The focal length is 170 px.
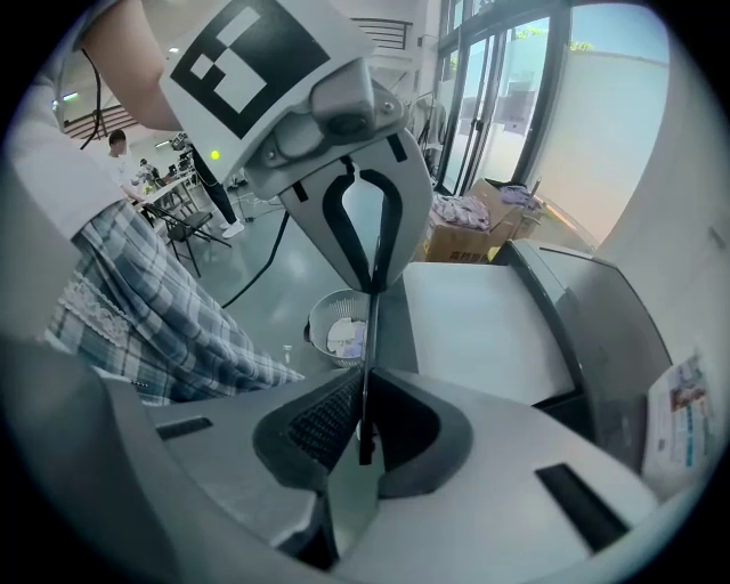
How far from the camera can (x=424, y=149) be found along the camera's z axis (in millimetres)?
2223

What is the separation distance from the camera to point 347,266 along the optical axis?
0.433 ft

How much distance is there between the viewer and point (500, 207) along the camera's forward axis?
88.1cm

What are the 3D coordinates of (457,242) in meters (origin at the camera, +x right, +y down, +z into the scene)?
(0.557, -0.278, 0.999)

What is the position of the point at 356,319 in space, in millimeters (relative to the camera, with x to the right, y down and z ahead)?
(-78, 199, 1008)

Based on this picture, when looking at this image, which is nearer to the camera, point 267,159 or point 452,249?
point 267,159

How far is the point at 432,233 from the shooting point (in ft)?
3.264

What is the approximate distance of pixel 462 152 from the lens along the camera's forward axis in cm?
182.2

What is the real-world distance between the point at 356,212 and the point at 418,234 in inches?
82.94

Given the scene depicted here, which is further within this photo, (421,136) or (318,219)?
(421,136)

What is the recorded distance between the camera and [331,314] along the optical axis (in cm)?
91.1

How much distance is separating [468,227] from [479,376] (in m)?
1.026

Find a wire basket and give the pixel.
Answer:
(339,327)

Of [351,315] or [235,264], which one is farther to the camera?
[235,264]

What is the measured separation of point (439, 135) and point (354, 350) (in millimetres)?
3176

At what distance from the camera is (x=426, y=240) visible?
3.684 ft

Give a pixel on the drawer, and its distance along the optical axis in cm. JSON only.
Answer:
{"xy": [479, 332], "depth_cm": 15.1}

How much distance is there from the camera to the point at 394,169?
8.9cm

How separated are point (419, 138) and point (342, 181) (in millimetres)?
3059
